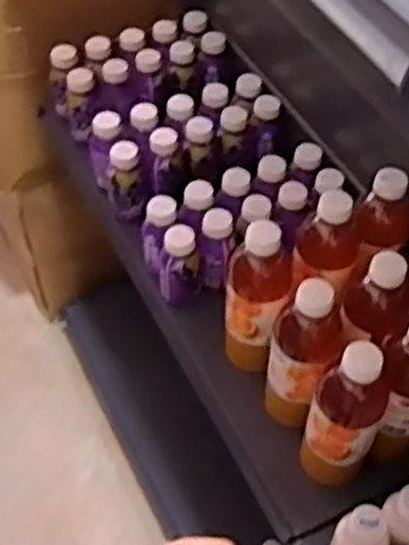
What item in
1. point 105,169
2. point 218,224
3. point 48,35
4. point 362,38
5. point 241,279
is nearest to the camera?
point 362,38

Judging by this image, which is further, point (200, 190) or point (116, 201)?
point (116, 201)

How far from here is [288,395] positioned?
0.895 m

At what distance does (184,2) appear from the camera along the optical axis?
1336 millimetres

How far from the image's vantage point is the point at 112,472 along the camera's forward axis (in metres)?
1.731

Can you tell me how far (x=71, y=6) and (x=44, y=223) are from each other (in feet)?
1.953

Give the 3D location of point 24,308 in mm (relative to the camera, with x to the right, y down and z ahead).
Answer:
(-484, 99, 2039)

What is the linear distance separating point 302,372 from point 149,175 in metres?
0.419

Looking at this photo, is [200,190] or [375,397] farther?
[200,190]

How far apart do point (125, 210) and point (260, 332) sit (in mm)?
359

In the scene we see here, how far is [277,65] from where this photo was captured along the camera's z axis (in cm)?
125.0

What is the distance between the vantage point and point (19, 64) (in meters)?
1.338

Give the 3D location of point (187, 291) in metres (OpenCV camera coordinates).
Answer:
(-0.024, 0.028, 1.069)

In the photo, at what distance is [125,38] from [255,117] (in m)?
0.303

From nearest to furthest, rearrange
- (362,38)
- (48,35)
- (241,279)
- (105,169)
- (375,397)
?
(362,38) → (375,397) → (241,279) → (105,169) → (48,35)

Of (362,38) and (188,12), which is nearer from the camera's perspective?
(362,38)

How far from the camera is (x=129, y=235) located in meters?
1.197

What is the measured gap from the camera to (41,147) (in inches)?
58.26

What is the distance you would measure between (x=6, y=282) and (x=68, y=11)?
953mm

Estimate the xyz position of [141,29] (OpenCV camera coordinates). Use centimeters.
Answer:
(-11.0, -42.8, 133.0)

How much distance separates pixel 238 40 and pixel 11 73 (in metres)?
0.410

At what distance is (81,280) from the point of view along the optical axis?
1900 millimetres

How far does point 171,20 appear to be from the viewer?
4.403 ft
